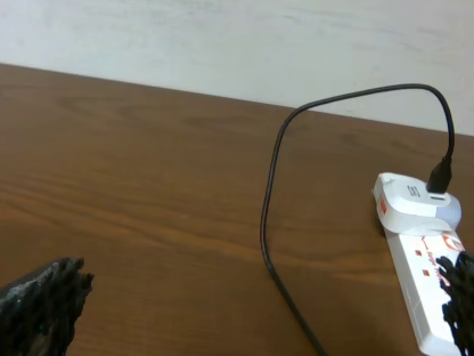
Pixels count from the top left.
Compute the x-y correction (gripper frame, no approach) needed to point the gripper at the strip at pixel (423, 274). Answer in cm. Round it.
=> 13 right; 14 down
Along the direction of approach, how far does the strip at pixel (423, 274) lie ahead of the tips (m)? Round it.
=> 0.16
